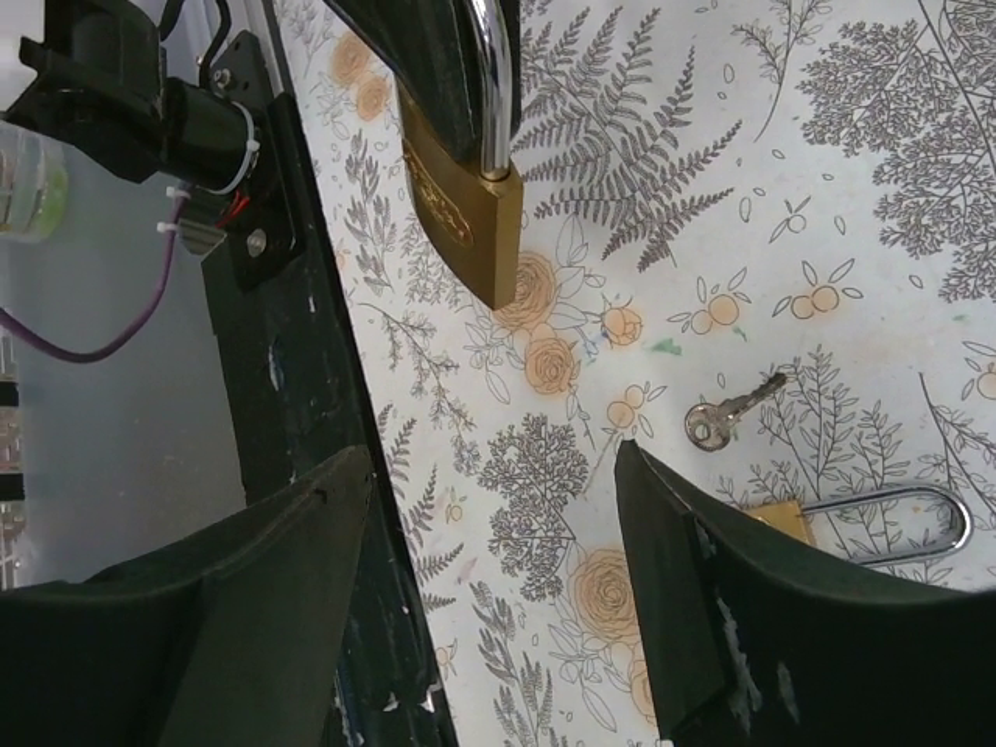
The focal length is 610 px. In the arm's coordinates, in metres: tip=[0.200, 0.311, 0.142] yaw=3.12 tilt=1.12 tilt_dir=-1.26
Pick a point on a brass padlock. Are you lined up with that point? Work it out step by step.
Brass padlock: at (469, 203)
Where the gripper would land if lowered straight down: (666, 464)
Offset right in the picture ≈ -0.013 m
Offset up in the picture ≈ 0.072 m
Picture right, in the arm's axes = (cos(yaw), sin(yaw)) = (cos(3.12), sin(3.12)) = (-1.000, 0.022)
Picture up, in the arm's axes = (-sin(yaw), cos(yaw)) = (-0.022, -1.000)
Move = offset right × picture right + offset up × picture up = -0.013 × (-1.000, 0.022) + 0.072 × (-0.022, -1.000) = (0.011, -0.072) m
New position = tip + move = (0.200, 0.311) + (0.011, -0.072) = (0.211, 0.239) m
Length of the move = √(0.011² + (-0.072)²) = 0.073 m
Lined up (within 0.02 m)? 0.073 ≥ 0.02, so no
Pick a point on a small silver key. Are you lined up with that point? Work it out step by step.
Small silver key: at (710, 424)
Where the gripper would land if lowered straight down: (666, 464)
Offset right in the picture ≈ 0.019 m
Offset up in the picture ≈ 0.015 m
Picture right, in the arm's axes = (cos(yaw), sin(yaw)) = (cos(3.12), sin(3.12)) = (-1.000, 0.022)
Picture up, in the arm's axes = (-sin(yaw), cos(yaw)) = (-0.022, -1.000)
Move = offset right × picture right + offset up × picture up = 0.019 × (-1.000, 0.022) + 0.015 × (-0.022, -1.000) = (-0.019, -0.015) m
New position = tip + move = (0.200, 0.311) + (-0.019, -0.015) = (0.181, 0.296) m
Length of the move = √((-0.019)² + (-0.015)²) = 0.024 m
Lined up (within 0.02 m)? 0.024 ≥ 0.02, so no
